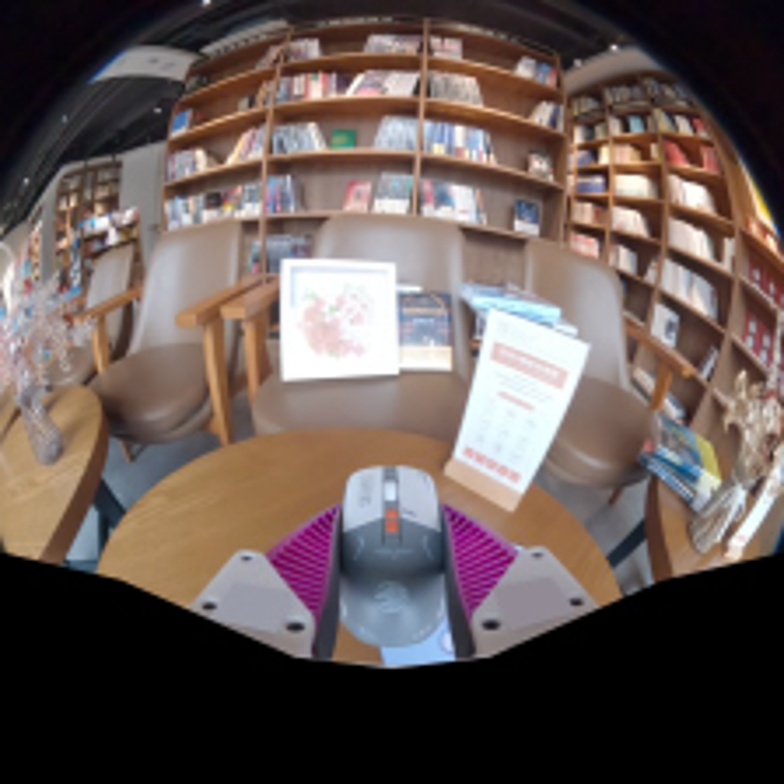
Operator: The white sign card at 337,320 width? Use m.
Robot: 0.28m
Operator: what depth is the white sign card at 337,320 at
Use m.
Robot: 0.72m
